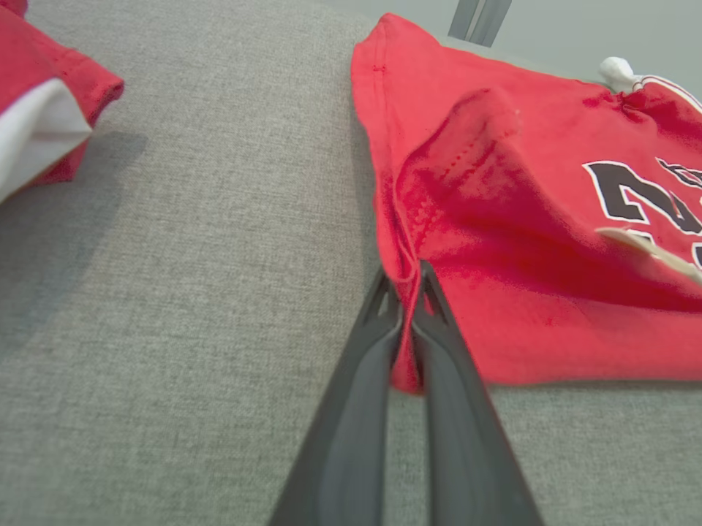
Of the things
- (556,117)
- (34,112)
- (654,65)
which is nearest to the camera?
(34,112)

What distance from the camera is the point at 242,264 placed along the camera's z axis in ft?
0.455

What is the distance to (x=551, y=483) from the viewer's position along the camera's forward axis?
114 mm

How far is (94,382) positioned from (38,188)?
0.269 ft

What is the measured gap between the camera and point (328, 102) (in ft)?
0.642

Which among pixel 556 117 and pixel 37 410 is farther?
pixel 556 117

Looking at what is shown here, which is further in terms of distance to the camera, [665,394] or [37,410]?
[665,394]

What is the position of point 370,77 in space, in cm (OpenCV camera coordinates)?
(1.1, -10.3, 19.4)

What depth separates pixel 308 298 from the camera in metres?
0.135

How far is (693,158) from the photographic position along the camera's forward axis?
9.15 inches

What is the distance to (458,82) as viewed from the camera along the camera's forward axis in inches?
8.58

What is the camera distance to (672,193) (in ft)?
0.654

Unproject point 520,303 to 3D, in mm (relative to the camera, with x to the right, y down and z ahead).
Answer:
(69, 17, 139)

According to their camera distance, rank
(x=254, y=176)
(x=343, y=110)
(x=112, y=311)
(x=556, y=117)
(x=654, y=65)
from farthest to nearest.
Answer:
(x=654, y=65) → (x=556, y=117) → (x=343, y=110) → (x=254, y=176) → (x=112, y=311)

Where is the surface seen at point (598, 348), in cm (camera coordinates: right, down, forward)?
(9.8, 3.4, 13.2)

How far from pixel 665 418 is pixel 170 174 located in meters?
0.225

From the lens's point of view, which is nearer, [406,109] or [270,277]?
[270,277]

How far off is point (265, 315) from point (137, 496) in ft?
0.195

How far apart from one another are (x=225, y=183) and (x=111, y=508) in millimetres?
114

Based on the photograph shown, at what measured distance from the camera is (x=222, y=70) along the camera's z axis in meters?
0.200

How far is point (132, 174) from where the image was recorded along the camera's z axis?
0.503 feet

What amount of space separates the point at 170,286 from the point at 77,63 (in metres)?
0.083
